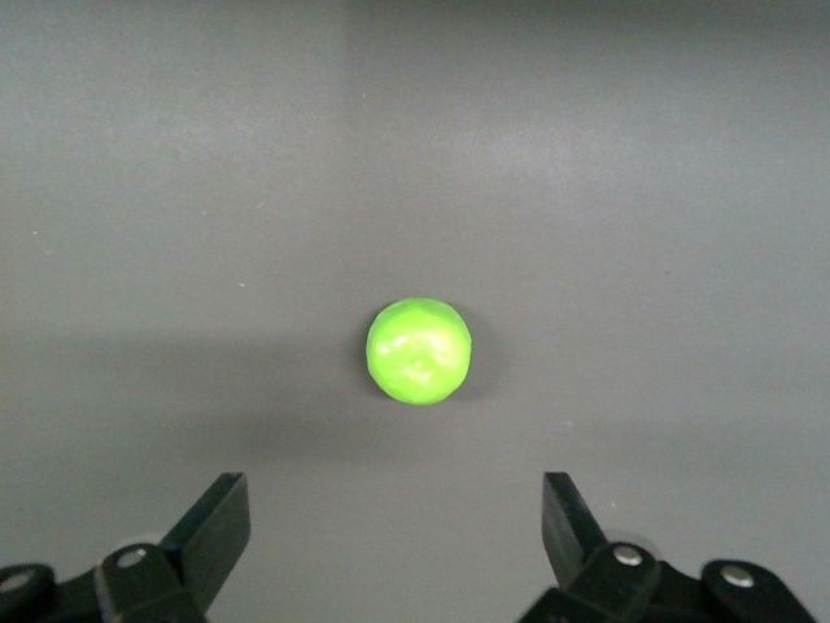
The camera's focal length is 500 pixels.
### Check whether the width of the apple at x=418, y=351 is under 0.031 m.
No

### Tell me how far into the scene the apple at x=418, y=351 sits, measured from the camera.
0.343 m or so.

